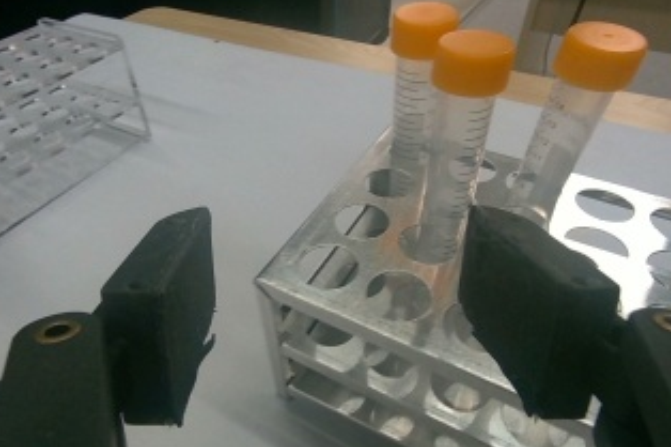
- How wide does the orange screw cap at (477, 52) measure (mm)? No need to be exact.
- 20 mm.
- Range to the orange-capped tube at (599, 58) (mm)? No need to be exact.
- 123 mm.
